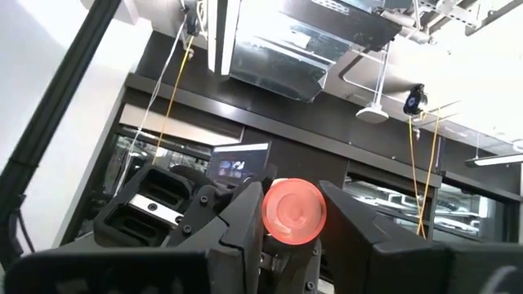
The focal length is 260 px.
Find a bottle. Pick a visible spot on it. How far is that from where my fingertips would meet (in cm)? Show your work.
Where the fingertips would meet: at (292, 191), depth ≈ 10.9 cm
Bottle: at (294, 210), depth ≈ 9.1 cm
Ahead = object depth - fingertip depth = 9.1 - 10.9 = -1.8 cm
Right of the fingertips ≈ -0.1 cm
Down from the fingertips ≈ 0.4 cm
Straight-line distance = √(ahead² + right² + down²) = √((-1.8)² + (-0.1)² + 0.4²) = 1.8 cm
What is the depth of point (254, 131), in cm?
349.2
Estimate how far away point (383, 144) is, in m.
3.684
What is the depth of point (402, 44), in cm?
256.2
